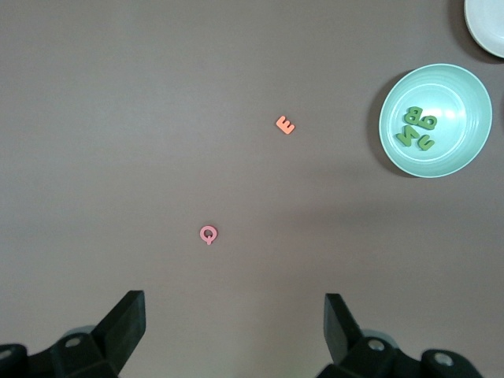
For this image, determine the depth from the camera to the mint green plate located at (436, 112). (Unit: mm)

about 556 mm

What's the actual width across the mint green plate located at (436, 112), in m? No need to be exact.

about 0.20 m

